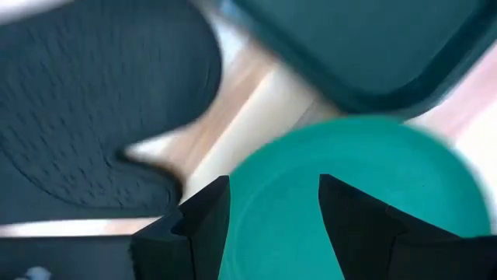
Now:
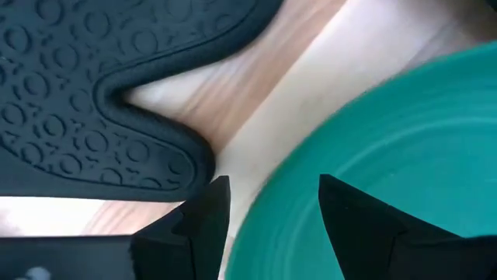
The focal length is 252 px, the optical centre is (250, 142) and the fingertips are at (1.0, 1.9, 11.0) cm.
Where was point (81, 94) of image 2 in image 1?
[95, 153]
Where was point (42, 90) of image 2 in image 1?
[70, 153]
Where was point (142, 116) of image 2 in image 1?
[134, 164]
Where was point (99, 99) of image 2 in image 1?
[107, 156]
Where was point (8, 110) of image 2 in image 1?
[46, 166]
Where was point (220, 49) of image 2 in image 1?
[184, 118]
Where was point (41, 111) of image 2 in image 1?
[68, 166]
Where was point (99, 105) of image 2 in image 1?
[107, 159]
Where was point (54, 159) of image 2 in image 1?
[77, 195]
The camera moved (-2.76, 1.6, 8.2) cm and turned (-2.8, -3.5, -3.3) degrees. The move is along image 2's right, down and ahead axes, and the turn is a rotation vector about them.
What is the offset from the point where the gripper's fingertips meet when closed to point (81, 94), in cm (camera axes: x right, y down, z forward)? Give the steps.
In image 1: (95, 153)
Lens distortion: small
Without the rotation = (95, 153) rotated by (2.8, 3.5, 3.3) degrees = (115, 132)
Disparity in y = 132 - 94 = 38 px
Pixels from centre = 132 - 142 = -10 px
Depth = (focal length * move down - pixels from centre * move ahead) / disparity = (252 * 1.6 - (-10) * 8.2) / 38 = (403.2 - (-82)) / 38 = 485.2 / 38 = 12.8 cm
Right of the camera = (x - centre x) * depth / focal length = (81 - 250) * 12.8 / 252 = -8.6 cm
Down from the camera = (y - centre y) * depth / focal length = (94 - 142) * 12.8 / 252 = -2.4 cm
Offset = (right, down, depth) - fingertips = (-8.6, -2.4, 12.8) - (1.0, 1.9, 11.0) = (-9.6, -4.3, 1.8) cm
Between the fingers? no
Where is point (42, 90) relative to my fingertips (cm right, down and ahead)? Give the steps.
In image 1: (70, 153)
Lens distortion: small
Without the rotation = (70, 153) rotated by (2.8, 3.5, 3.3) degrees = (92, 131)
Disparity in x = 92 - 42 = 50 px
Pixels from centre = 92 - 250 = -158 px
Depth = (focal length * move right - pixels from centre * move ahead) / disparity = (252 * (-2.76) - (-158) * 8.2) / 50 = (-695.52 - (-1295.6)) / 50 = 600.08 / 50 = 12.0 cm
Right of the camera = (x - centre x) * depth / focal length = (42 - 250) * 12.0 / 252 = -9.9 cm
Down from the camera = (y - centre y) * depth / focal length = (90 - 142) * 12.0 / 252 = -2.5 cm
Offset = (right, down, depth) - fingertips = (-9.9, -2.5, 12.0) - (1.0, 1.9, 11.0) = (-10.9, -4.4, 1.0) cm
Between the fingers? no
